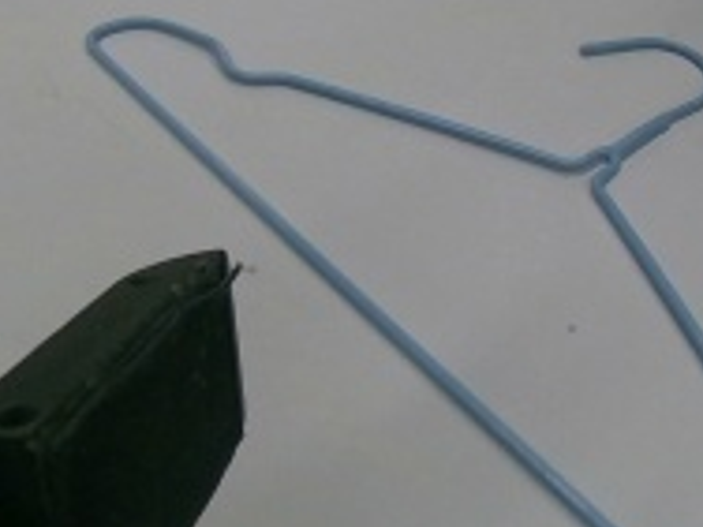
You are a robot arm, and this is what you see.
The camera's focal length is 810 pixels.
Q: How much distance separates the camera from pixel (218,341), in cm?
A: roughly 9.0 centimetres
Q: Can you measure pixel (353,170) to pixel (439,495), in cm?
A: roughly 13.1 centimetres
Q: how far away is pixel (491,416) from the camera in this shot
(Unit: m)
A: roughly 0.237 metres
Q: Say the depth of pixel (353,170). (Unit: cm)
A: roughly 30.7 centimetres
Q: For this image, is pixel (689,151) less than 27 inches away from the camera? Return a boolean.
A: true
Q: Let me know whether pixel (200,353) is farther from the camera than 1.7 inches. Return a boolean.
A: true
